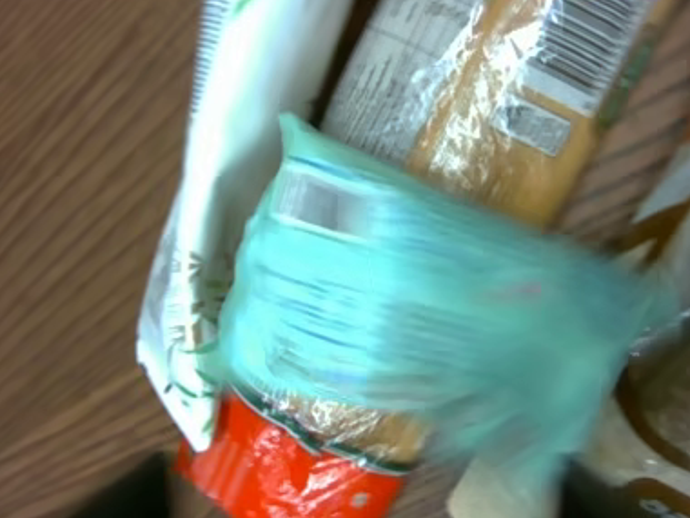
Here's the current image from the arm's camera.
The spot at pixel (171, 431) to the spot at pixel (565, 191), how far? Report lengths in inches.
approx 7.8 inches
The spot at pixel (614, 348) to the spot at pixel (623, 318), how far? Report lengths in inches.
approx 0.4 inches
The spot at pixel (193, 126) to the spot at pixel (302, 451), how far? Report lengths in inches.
approx 4.5 inches
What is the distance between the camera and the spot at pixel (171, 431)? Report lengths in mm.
About 267 millimetres from the camera.
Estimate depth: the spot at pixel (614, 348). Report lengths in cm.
That's 17.0 centimetres.
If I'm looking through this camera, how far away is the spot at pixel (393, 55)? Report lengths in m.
Looks like 0.181 metres.
